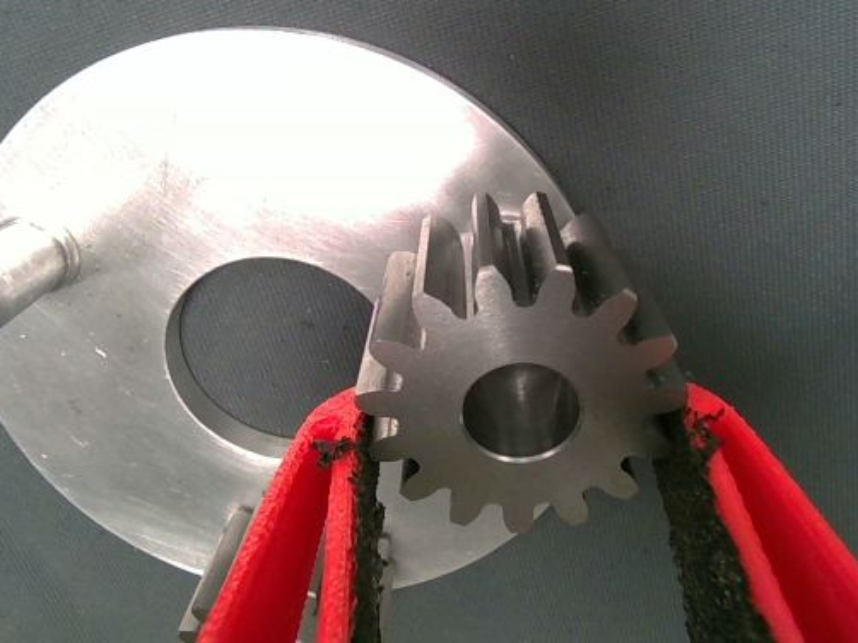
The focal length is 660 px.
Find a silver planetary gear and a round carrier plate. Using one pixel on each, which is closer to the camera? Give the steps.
Silver planetary gear: at (472, 399), depth ≈ 8.7 cm
Round carrier plate: at (195, 154), depth ≈ 12.0 cm
Comparison: 8.7 < 12.0
Closer: silver planetary gear
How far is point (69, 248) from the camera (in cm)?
12.7
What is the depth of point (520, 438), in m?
0.086
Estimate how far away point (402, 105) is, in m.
0.115
